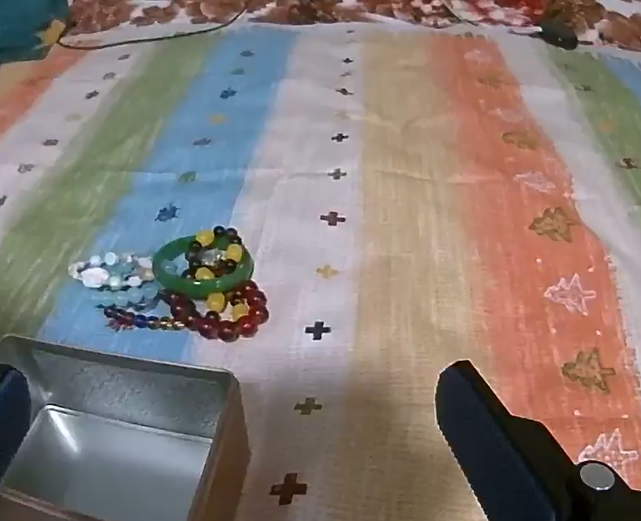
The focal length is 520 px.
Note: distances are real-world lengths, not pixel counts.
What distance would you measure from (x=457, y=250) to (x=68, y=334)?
0.964ft

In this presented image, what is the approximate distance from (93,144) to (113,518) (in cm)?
41.4

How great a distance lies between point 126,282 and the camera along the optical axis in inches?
14.36

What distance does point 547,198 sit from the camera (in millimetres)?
432

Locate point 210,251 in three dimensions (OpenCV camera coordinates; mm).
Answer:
(-81, -6, 376)

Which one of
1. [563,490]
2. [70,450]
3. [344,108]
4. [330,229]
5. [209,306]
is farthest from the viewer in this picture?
[344,108]

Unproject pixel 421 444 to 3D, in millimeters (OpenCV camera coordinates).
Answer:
(59, 102, 272)

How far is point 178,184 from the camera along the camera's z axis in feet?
1.501

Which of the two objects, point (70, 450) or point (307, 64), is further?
point (307, 64)

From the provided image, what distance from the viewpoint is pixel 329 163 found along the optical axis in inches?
18.52

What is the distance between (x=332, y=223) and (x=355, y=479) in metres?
0.213

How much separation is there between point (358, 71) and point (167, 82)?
0.249 m

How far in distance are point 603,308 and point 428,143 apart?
0.237 m

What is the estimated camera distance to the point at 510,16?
0.771 metres

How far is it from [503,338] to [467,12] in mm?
664

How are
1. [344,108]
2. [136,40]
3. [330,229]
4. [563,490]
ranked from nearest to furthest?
[563,490], [330,229], [344,108], [136,40]

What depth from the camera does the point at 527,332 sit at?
333 mm

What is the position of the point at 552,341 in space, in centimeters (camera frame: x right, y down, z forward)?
(16.1, 5.6, 32.7)

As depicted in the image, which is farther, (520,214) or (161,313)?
(520,214)

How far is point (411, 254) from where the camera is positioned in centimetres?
38.5

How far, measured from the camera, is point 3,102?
612mm

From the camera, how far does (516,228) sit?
0.404 m

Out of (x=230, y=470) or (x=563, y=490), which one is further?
(x=230, y=470)
